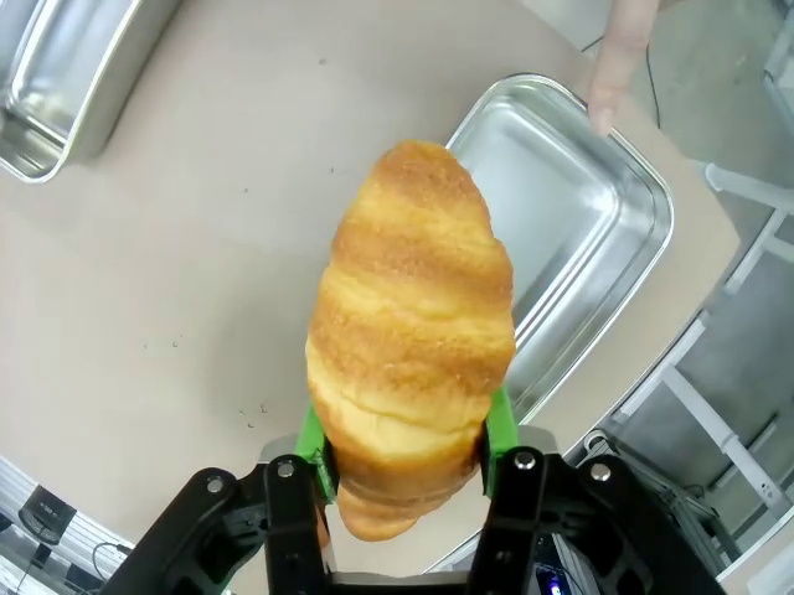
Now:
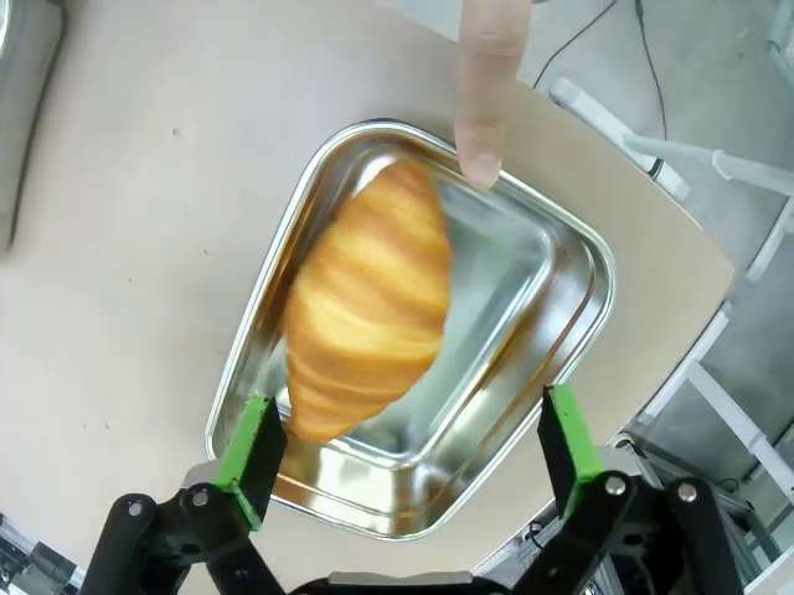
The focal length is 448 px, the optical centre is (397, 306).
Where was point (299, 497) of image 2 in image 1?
hidden
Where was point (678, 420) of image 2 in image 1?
[651, 422]
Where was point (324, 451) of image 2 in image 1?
hidden
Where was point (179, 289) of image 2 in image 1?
[295, 206]
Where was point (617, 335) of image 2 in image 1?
[653, 283]
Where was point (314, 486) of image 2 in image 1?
hidden
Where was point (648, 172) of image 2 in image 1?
hidden
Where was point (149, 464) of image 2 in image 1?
[213, 390]
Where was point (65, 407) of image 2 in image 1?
[126, 328]
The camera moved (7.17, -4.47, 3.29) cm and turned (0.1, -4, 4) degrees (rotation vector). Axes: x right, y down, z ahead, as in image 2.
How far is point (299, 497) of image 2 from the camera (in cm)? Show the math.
In image 1: hidden, so can't triangulate
Depth by eye ≈ 21.3 cm
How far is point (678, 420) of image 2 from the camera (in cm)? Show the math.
In image 1: (651, 422)
Lens distortion: too large to triangulate
Depth by eye ≈ 136.9 cm
